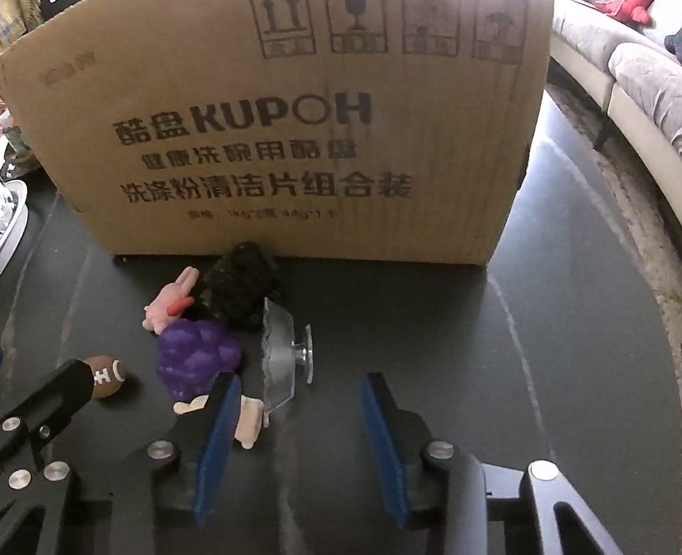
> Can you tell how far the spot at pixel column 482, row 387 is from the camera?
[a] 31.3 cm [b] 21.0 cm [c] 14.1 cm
c
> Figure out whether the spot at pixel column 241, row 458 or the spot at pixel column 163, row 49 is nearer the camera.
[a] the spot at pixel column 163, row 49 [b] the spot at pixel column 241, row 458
a
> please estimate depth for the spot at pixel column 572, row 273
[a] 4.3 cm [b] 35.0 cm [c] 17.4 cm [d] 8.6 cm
c
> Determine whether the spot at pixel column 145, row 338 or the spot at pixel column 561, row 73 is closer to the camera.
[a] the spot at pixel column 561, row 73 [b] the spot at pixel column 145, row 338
b
